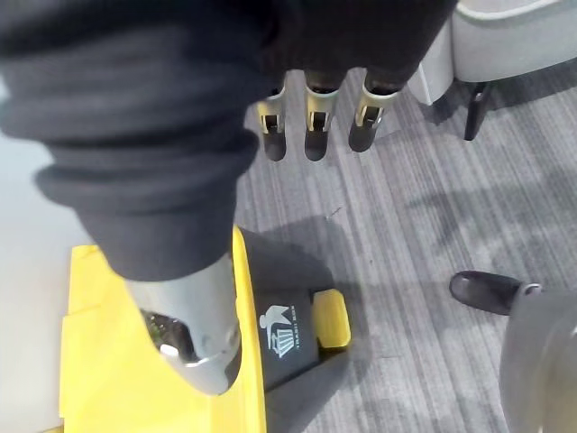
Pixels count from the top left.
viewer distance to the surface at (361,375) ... 550 millimetres.
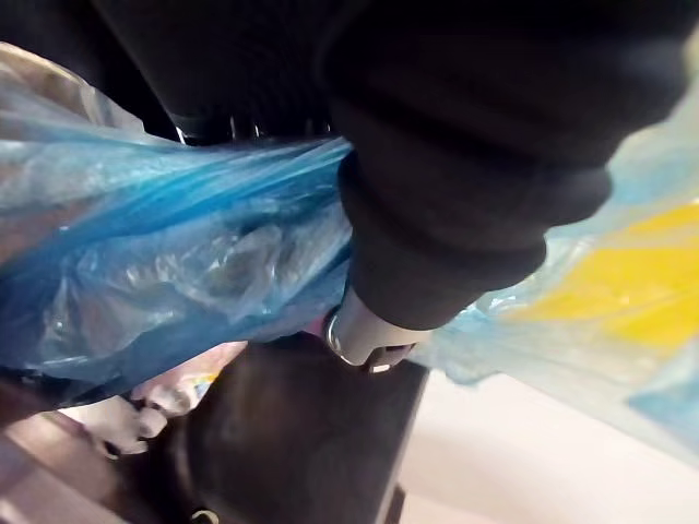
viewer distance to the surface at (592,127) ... 81 millimetres.
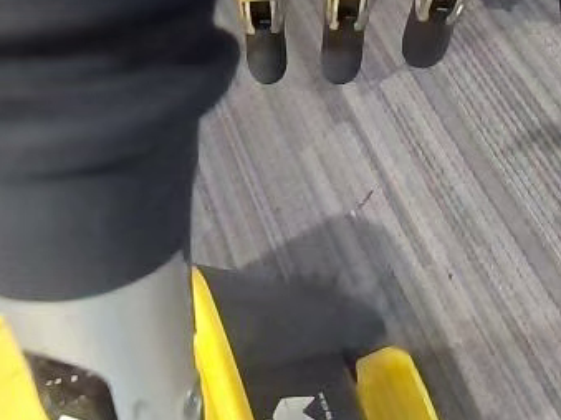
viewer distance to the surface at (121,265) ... 60 millimetres.
